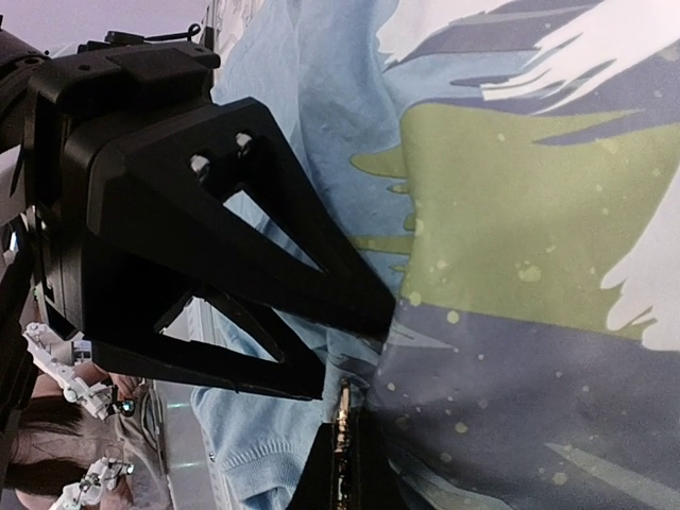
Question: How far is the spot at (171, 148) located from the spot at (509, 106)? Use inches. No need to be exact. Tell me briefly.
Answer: Straight line: 3 inches.

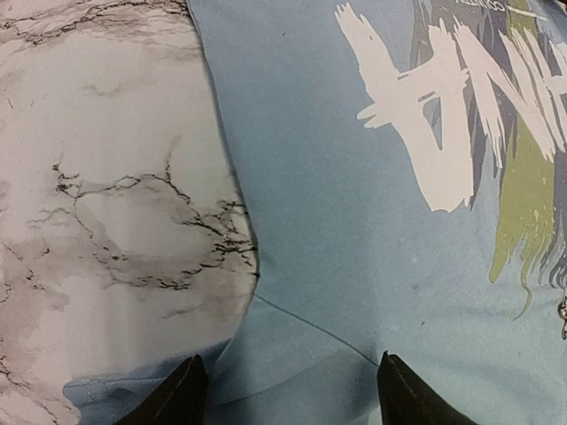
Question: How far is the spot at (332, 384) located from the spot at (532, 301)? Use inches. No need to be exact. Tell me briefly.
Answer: Straight line: 5 inches.

